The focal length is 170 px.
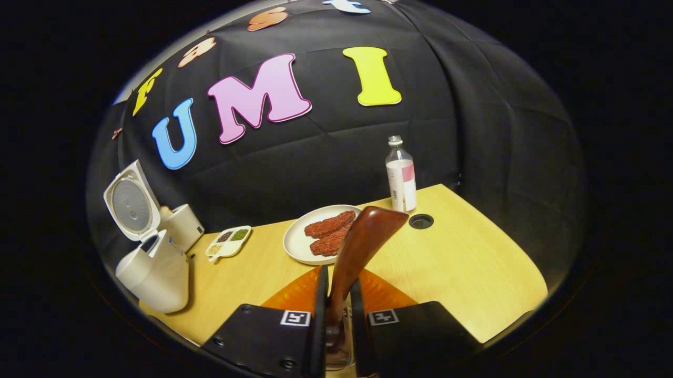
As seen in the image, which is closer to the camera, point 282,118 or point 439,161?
point 282,118

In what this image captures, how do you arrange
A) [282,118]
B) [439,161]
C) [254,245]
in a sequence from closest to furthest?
[254,245], [282,118], [439,161]

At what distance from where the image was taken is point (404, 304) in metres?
0.074

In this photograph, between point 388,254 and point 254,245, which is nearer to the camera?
point 388,254

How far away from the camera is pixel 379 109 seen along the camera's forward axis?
1.602 ft

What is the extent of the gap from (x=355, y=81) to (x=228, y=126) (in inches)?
18.55

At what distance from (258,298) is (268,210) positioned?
0.418 meters

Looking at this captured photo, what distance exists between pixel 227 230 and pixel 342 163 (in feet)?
1.649

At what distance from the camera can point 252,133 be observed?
484 mm

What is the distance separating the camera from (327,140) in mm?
519

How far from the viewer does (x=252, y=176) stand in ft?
1.786

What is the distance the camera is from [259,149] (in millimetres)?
509

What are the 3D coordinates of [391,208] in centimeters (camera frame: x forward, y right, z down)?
(39.7, 13.1, 4.4)

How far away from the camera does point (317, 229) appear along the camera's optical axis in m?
0.387

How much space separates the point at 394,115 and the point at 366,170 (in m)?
0.243

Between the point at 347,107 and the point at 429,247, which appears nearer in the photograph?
the point at 429,247

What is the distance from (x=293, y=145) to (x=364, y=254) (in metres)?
0.510

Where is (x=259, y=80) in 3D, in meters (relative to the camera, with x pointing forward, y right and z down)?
(0.405, -0.269, -0.439)

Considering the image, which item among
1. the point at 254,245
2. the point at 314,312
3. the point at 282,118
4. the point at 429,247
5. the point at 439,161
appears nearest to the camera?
the point at 314,312

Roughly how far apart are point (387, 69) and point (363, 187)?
518 millimetres

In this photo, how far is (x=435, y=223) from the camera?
0.986 feet

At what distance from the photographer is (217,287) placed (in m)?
0.263

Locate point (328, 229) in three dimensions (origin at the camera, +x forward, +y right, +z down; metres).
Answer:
(0.371, -0.021, 0.092)
